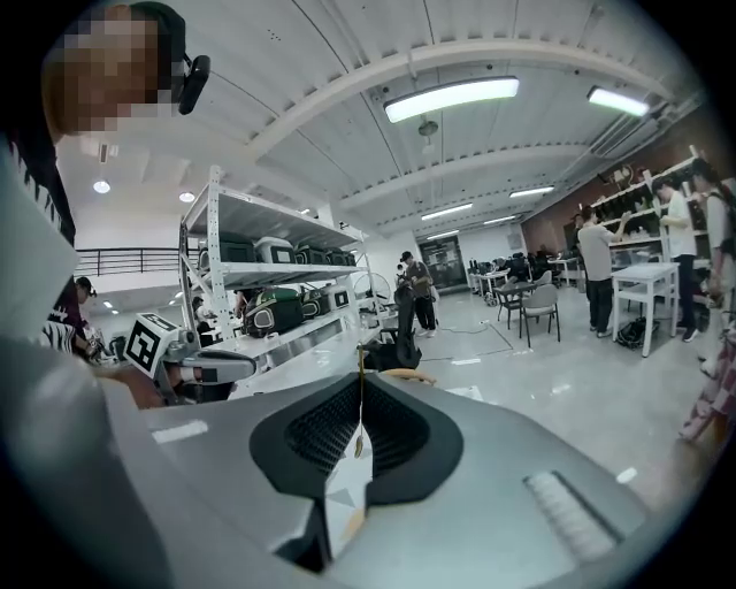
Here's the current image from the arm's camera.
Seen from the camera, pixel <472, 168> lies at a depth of 7.4ft.
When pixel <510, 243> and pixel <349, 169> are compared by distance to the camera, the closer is pixel <349, 169>.
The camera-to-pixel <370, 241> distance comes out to 17.1ft.
